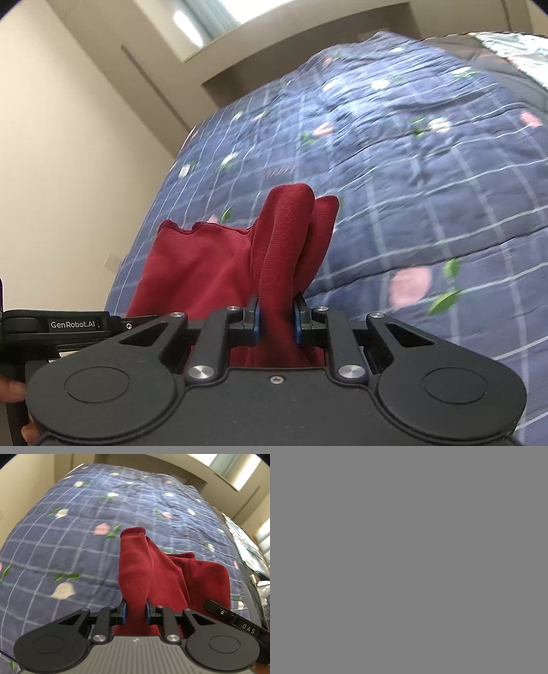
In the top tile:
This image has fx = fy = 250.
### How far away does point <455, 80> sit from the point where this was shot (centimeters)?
35.9

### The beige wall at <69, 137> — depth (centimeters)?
102.1

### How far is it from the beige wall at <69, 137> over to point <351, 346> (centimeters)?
165.5

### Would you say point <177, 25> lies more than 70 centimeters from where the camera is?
yes

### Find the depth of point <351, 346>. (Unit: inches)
2.7

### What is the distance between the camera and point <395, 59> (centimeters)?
53.6

